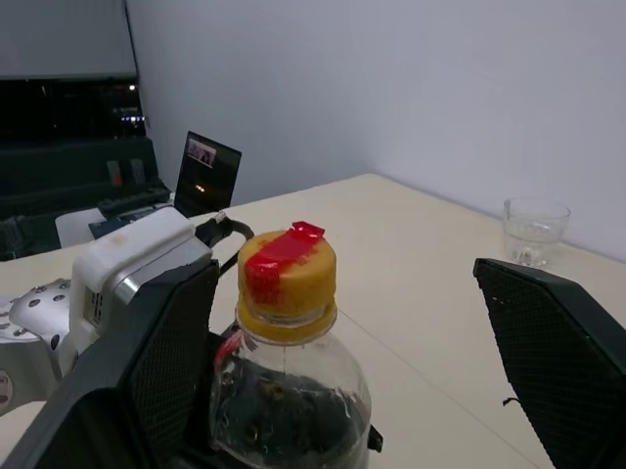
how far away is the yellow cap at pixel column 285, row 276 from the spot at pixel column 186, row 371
3.4 cm
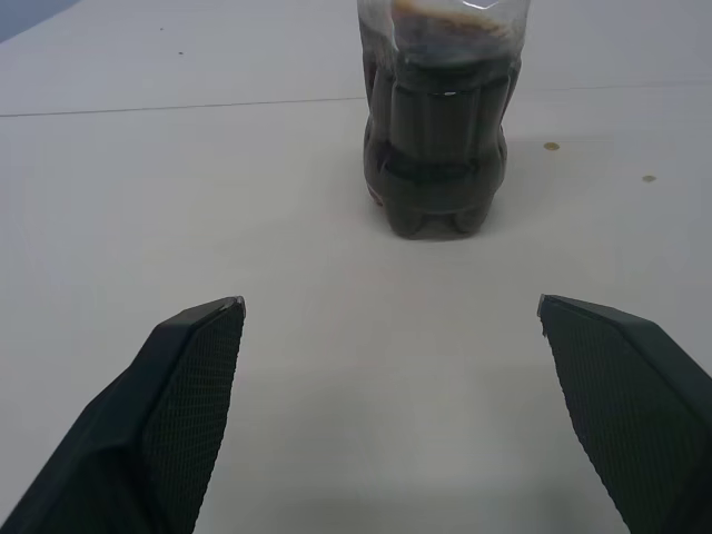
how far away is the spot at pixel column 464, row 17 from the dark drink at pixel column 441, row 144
4.2 cm
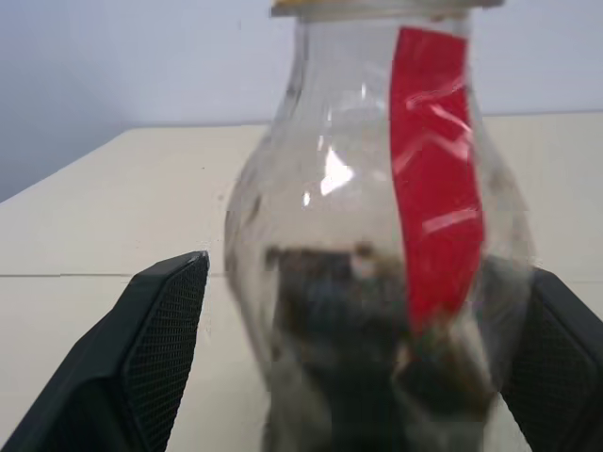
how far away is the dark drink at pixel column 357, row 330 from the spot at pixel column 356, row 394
1.0 cm
